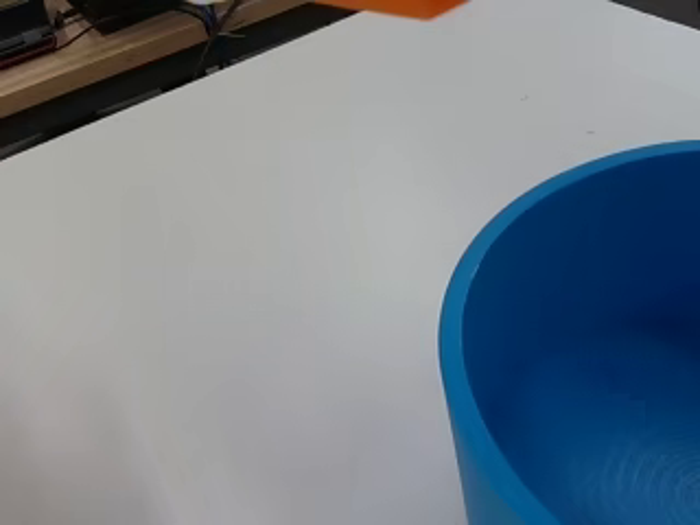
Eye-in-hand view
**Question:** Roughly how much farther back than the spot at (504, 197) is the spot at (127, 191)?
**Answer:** Roughly 0.081 m.

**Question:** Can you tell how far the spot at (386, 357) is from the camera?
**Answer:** Looks like 0.316 m.

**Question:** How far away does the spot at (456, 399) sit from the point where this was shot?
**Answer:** Approximately 0.167 m.

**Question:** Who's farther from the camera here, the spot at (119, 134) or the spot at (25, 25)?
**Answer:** The spot at (25, 25), I'd say.

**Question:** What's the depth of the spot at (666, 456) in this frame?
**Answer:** Roughly 0.246 m.

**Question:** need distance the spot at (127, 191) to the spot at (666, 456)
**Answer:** Approximately 0.372 m.

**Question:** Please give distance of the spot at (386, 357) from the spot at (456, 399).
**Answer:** Roughly 0.150 m in a straight line.

